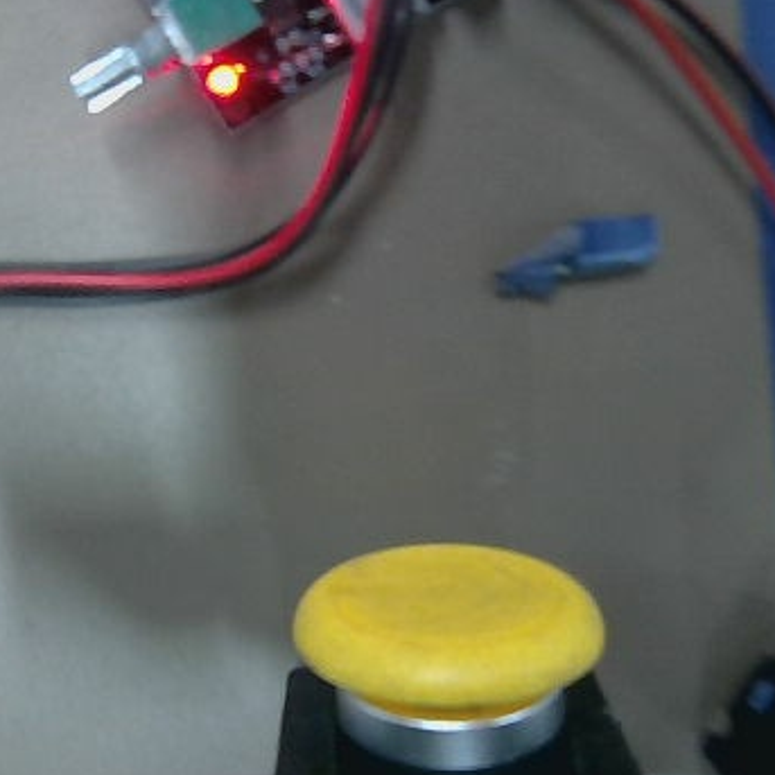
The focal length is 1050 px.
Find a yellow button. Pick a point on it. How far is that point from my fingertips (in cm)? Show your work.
Where the fingertips would meet: pixel (437, 732), depth: about 16.0 cm
Yellow button: pixel (457, 633), depth: about 12.1 cm
Ahead = object depth - fingertip depth = 12.1 - 16.0 = -3.9 cm
Right of the fingertips: about -0.1 cm
Down from the fingertips: about -2.5 cm
Total distance = sqrt(ahead^2 + right^2 + down^2) = sqrt((-3.9)^2 + (-0.1)^2 + (-2.5)^2) = 4.6 cm
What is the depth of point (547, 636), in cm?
12.3
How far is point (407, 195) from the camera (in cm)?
16.4
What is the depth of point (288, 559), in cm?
17.0
